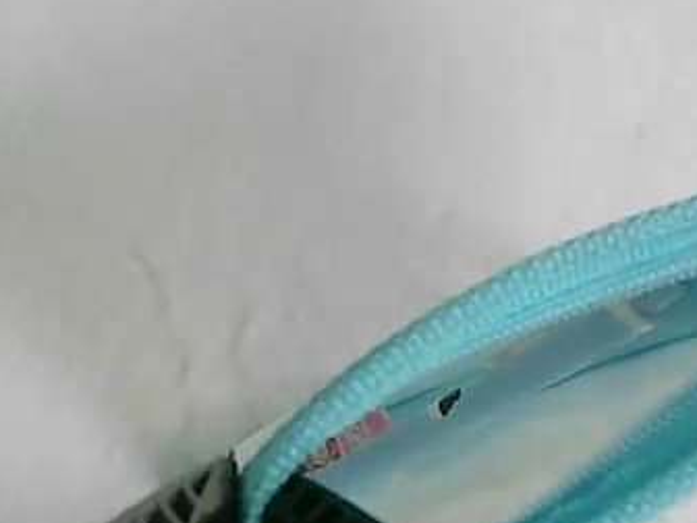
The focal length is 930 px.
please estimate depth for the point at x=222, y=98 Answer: 34.5 cm.
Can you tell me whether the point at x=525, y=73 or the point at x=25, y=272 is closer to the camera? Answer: The point at x=25, y=272.
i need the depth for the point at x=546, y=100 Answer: 36.1 cm.
